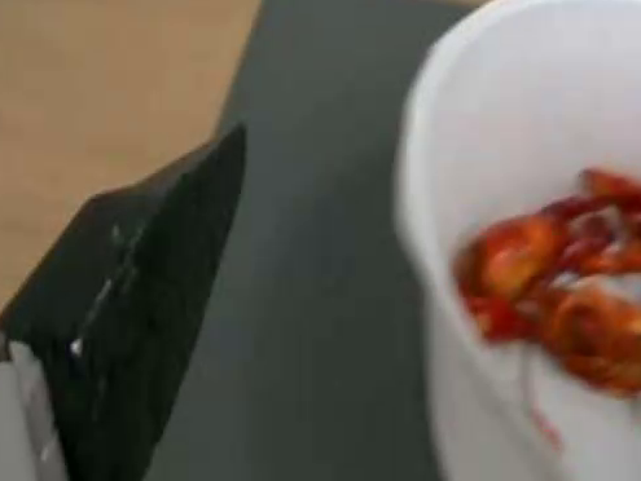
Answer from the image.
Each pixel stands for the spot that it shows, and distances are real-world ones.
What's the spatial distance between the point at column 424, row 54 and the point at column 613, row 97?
5.4 inches.

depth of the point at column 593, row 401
9.7 inches.

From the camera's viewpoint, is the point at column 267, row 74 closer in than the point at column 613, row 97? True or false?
False.

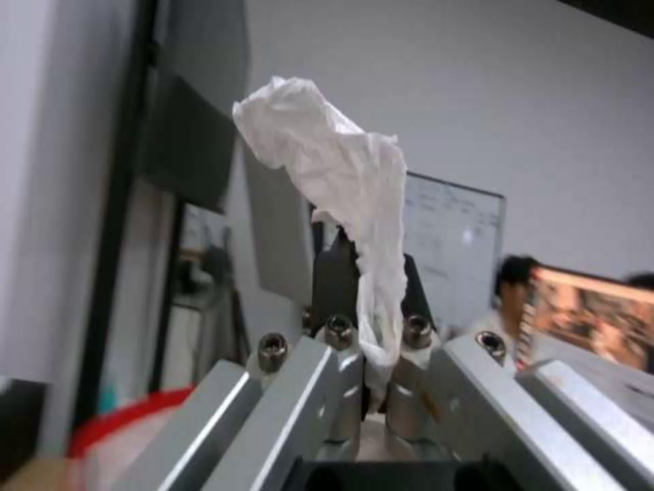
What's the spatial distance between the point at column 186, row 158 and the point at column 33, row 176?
13.5 inches.

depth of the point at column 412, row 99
110.9 inches.

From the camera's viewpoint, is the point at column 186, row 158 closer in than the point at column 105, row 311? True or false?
False.

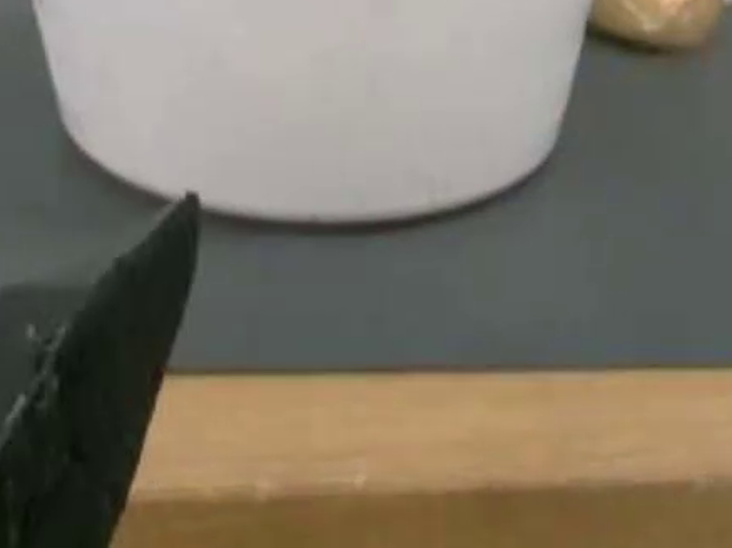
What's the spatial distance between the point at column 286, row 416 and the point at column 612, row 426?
3.3 inches.

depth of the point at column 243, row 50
9.4 inches.

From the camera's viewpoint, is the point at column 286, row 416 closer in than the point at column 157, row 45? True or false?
True.

